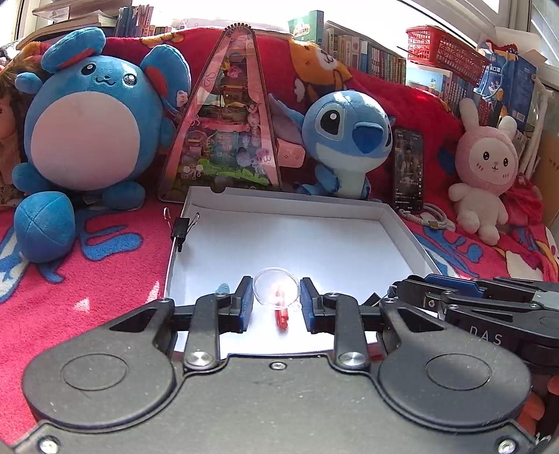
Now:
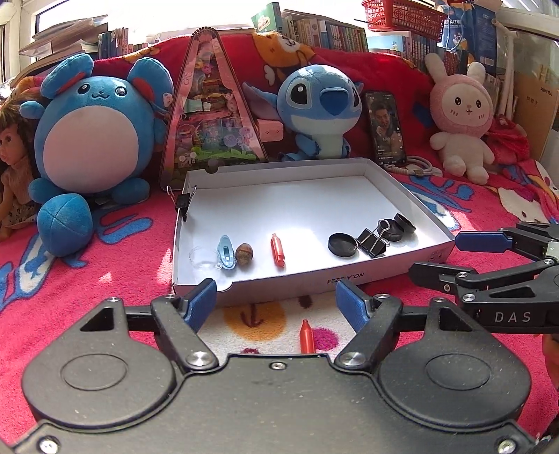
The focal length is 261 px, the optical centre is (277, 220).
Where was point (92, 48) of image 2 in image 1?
[109, 22]
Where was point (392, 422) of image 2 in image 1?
on the gripper
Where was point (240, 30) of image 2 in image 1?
[276, 33]
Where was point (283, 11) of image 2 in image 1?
[326, 21]
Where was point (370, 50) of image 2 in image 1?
[408, 83]
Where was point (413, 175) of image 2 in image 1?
[427, 227]
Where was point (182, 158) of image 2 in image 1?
[187, 169]
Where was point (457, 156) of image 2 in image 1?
[473, 212]
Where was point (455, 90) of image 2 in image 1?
[485, 143]
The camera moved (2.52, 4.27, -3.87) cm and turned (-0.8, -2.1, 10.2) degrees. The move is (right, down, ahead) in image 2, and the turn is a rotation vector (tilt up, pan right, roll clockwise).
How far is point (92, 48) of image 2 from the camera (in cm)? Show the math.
Same point in image 1: (109, 22)
Lens distortion: too large to triangulate
Estimated depth: about 30.4 cm
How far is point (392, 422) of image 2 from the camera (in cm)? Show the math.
Same point in image 1: it moves with the camera, so can't triangulate
Estimated depth: about 3.6 cm
